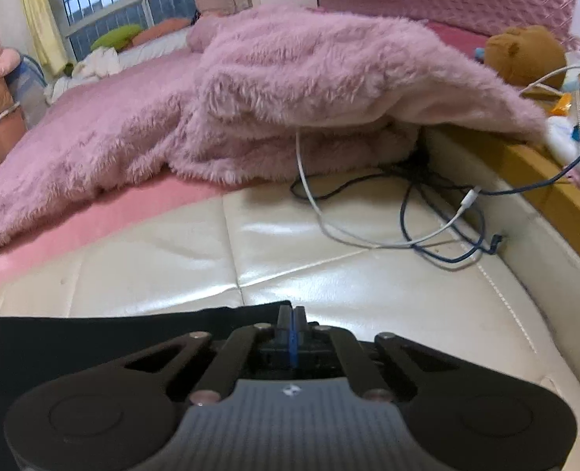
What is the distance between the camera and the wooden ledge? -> Estimated at 17.5 cm.
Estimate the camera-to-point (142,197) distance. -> The depth is 37.7 cm.
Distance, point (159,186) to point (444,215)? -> 36.6 cm or so.
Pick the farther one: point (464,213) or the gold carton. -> I can't tell, because I don't see any gold carton.
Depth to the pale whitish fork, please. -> I can't tell, because I don't see any pale whitish fork.
